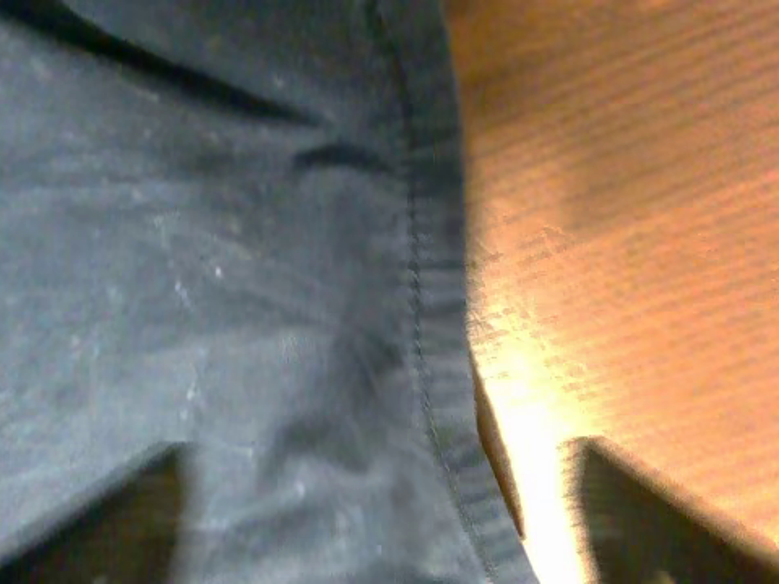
Query: the fabric @ <163, 221> less than 4 centimeters from the end effector fingertips
Result: nope
